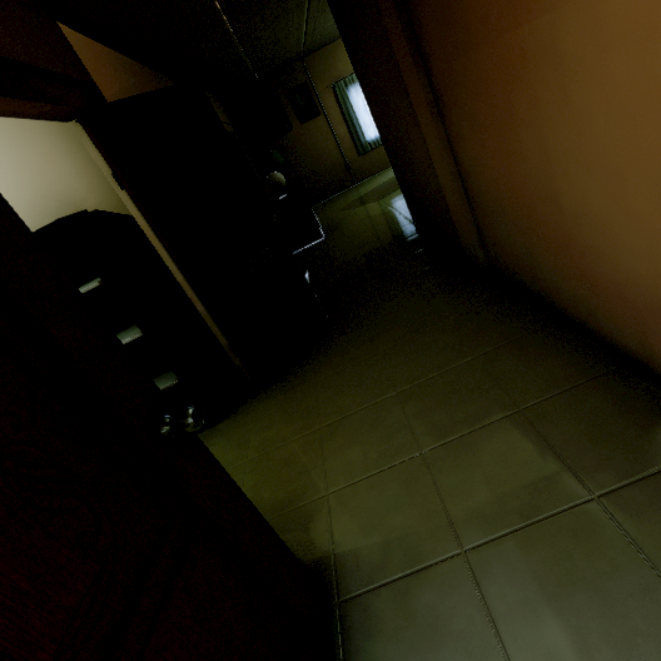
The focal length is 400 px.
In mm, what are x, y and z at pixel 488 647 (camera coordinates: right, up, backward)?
(470, -936, -1225)

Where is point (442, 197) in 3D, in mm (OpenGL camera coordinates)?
(938, 1117, -3278)

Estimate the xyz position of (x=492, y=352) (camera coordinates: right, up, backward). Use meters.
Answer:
(0.93, -0.12, -2.28)

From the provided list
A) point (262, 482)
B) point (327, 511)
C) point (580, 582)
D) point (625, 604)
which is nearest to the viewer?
point (625, 604)

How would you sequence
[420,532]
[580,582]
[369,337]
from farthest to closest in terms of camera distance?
[369,337]
[420,532]
[580,582]

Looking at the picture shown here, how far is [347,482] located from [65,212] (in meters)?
2.46

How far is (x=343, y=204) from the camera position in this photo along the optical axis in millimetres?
7952

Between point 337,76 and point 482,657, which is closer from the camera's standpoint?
point 482,657

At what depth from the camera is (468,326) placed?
2596 millimetres

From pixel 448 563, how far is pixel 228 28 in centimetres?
530

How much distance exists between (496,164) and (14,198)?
296 cm

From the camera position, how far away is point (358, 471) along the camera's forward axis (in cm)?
202

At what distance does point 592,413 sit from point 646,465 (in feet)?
0.95

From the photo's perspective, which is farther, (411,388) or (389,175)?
(389,175)

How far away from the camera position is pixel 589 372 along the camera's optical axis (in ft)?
6.11

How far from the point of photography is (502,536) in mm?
1458

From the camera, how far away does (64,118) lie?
7.16 feet

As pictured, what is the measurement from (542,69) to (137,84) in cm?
551

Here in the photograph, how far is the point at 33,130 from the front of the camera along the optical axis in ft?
7.92

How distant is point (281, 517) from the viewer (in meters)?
2.00

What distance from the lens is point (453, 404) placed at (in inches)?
82.2

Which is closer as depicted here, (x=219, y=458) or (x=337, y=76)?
(x=219, y=458)

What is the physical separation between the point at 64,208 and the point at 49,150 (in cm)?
35
